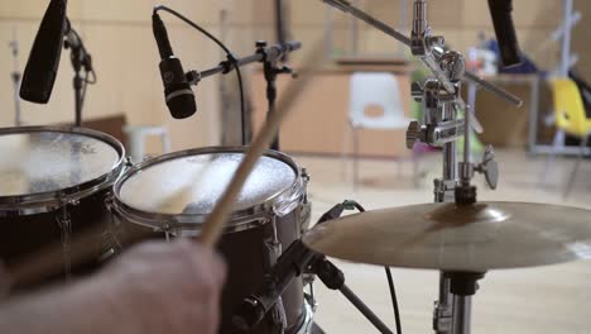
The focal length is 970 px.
Estimate the distance from the camera to the microphone stand seen at [268, 70].
(A) 7.67 meters
(B) 1.95 meters
(C) 4.86 meters
(D) 3.07 meters
=> (B)
How far from the camera would you say the black microphone seen at [173, 75] is?
(A) 3.15 meters
(B) 0.76 meters
(C) 0.38 meters
(D) 1.55 meters
=> (D)
If I'm looking through this camera, how far away is pixel [244, 281]?
(A) 0.44 meters
(B) 0.82 meters
(C) 0.23 meters
(D) 1.54 meters
=> (D)
Checking: how far is the drumstick seen at [256, 151] from the chrome drum hoop seen at [195, 220]?
(A) 0.82 meters
(B) 0.34 meters
(C) 1.26 meters
(D) 0.53 meters
=> (D)
